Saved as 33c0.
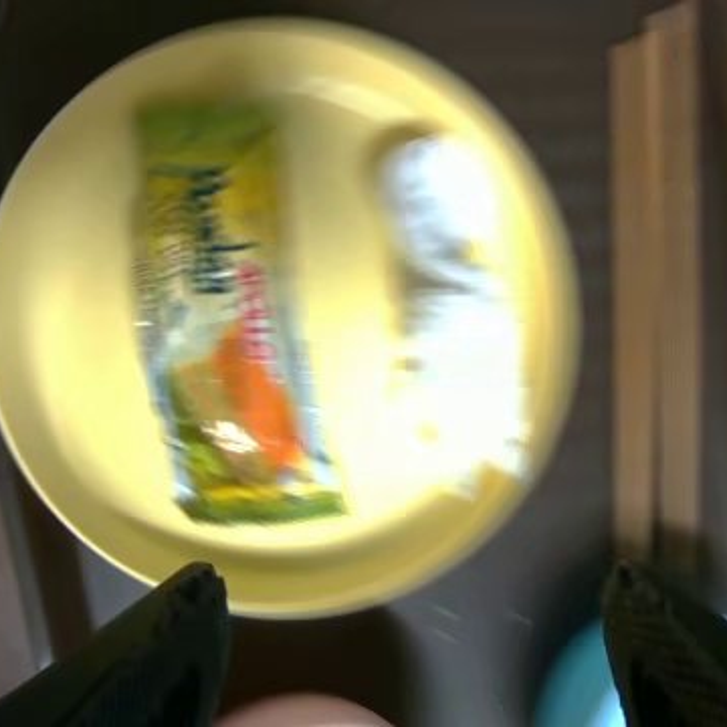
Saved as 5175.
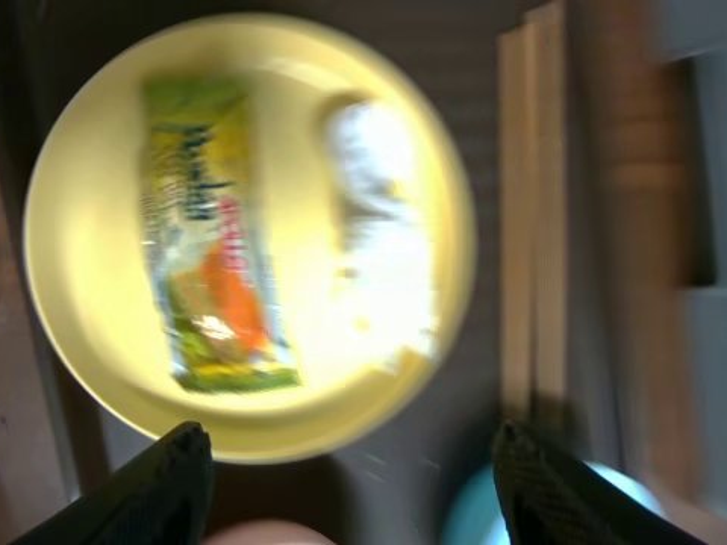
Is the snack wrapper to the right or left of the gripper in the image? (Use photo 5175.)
Left.

